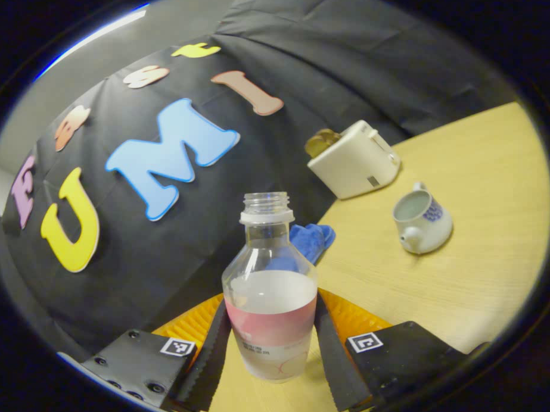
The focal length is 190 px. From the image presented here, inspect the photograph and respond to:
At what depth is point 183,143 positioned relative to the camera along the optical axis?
50.2 centimetres

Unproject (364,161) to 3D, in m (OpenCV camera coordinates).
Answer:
(0.211, -0.120, 0.402)

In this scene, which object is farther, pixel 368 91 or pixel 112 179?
pixel 368 91

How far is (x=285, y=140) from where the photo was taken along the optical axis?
24.09 inches

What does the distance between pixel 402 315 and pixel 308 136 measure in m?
0.660

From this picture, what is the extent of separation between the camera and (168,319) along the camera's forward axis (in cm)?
43.9

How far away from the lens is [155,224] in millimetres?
462

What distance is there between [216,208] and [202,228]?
74mm

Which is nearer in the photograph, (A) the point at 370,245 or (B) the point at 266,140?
(A) the point at 370,245

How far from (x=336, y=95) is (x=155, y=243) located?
920 mm

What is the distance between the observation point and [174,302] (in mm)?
452

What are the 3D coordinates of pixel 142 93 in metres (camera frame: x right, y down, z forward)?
(-0.507, -0.509, 0.477)

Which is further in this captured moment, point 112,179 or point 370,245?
point 112,179

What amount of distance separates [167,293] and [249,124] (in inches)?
26.27

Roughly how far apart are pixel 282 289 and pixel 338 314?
0.043 meters

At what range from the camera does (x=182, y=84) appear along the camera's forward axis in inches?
20.77

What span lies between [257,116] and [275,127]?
7.7cm

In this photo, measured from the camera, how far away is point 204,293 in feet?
1.593

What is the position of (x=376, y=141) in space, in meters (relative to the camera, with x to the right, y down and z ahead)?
(0.247, -0.177, 0.389)

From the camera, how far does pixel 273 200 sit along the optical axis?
0.111 meters

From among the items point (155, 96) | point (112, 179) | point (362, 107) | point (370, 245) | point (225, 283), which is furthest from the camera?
point (362, 107)

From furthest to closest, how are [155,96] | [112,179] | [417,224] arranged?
[155,96]
[112,179]
[417,224]

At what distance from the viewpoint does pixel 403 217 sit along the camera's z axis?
215mm
